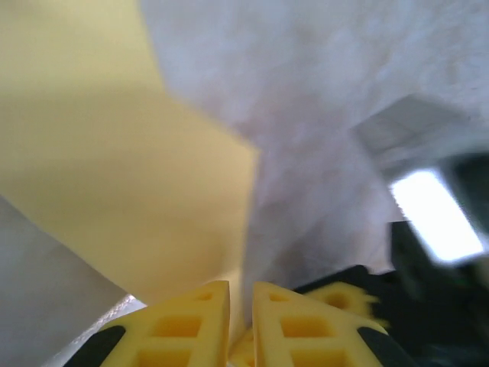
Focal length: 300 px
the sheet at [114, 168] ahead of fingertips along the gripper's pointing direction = 1.5cm
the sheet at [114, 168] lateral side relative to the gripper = Left
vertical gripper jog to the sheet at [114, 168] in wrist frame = 3.7cm up
